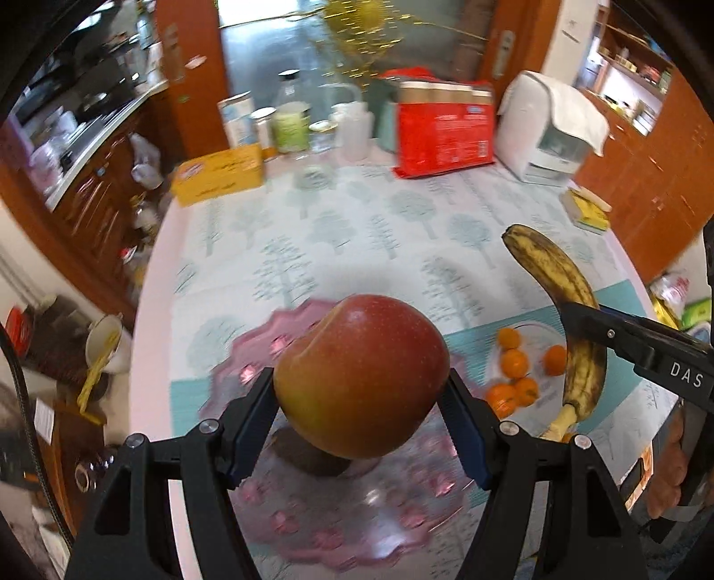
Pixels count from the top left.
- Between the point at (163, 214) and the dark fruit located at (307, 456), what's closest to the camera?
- The dark fruit located at (307, 456).
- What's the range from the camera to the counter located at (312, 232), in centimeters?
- About 42.0 centimeters.
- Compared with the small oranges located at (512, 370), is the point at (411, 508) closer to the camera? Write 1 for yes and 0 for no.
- 1
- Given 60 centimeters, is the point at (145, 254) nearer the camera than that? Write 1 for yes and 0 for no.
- 0
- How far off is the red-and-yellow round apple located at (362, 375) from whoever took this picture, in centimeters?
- About 8.1 centimeters.
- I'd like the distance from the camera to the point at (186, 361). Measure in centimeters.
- About 30.6 centimeters.
